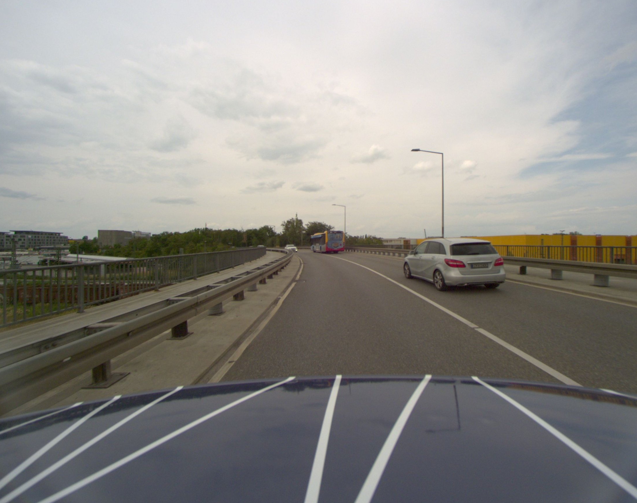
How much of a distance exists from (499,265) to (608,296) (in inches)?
116

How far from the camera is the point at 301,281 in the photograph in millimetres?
11529

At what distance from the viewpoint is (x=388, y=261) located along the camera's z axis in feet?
67.1

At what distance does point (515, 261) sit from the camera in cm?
581

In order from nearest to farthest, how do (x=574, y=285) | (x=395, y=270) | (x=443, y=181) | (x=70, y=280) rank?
(x=70, y=280) → (x=574, y=285) → (x=395, y=270) → (x=443, y=181)

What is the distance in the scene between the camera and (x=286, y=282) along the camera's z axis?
36.4ft

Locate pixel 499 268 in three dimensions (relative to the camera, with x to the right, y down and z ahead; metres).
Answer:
(4.23, 0.40, 5.86)

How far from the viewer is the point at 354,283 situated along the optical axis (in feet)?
34.3

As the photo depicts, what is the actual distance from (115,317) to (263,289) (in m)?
4.10

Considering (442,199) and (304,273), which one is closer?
(304,273)

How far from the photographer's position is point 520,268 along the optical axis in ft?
19.2

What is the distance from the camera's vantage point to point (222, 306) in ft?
17.1

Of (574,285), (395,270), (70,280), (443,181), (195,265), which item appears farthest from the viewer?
(443,181)

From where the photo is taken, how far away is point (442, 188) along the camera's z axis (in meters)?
20.4

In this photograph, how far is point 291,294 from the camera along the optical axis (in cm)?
881

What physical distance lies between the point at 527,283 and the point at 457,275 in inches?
59.6

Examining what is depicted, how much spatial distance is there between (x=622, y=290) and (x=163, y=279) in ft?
42.6

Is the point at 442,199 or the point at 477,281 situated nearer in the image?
the point at 477,281

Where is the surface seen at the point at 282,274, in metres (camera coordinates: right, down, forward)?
(-1.72, 1.13, 13.11)

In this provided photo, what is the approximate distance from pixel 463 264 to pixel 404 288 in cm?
283

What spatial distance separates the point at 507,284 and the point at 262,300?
20.5 feet

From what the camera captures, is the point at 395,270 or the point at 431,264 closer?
the point at 431,264

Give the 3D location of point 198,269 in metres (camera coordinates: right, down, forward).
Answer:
(-4.64, 0.70, 10.77)
